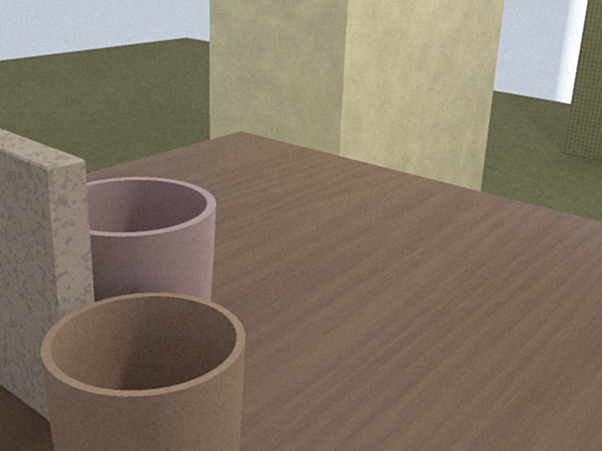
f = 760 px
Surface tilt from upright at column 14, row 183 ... 0°
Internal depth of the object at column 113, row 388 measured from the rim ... 5.3 cm
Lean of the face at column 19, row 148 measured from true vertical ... 90°
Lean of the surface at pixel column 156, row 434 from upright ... 2°
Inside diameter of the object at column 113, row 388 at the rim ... 6.5 cm
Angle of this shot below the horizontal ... 22°
